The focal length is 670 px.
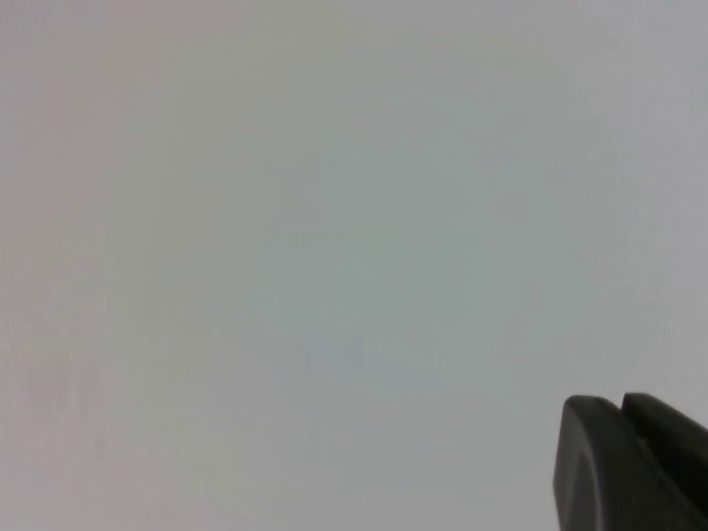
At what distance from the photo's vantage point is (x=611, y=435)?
94 mm

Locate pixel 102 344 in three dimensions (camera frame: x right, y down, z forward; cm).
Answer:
(-14.5, 4.1, 39.2)

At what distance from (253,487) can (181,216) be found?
16.1 centimetres

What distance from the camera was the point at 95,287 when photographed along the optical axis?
1.279ft

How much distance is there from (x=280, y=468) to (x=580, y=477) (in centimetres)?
30.4

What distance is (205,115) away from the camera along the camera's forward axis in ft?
1.23

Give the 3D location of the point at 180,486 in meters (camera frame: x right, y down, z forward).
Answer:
(-0.099, 0.123, 0.392)

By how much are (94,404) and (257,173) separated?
16.7 centimetres

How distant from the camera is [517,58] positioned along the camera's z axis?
35.2cm

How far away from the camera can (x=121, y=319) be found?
1.279ft

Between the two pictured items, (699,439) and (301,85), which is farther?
(301,85)

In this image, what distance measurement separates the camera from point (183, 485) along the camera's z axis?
391 millimetres

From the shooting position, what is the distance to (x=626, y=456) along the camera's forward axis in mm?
89

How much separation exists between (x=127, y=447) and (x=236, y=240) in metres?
0.14

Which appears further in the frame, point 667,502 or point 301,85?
point 301,85

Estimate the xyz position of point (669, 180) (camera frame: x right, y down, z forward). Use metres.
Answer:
(0.164, -0.049, 0.347)

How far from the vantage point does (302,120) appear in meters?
0.37

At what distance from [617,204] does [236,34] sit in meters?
0.22

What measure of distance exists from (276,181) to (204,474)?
0.571ft

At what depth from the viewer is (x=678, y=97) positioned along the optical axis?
1.127 feet
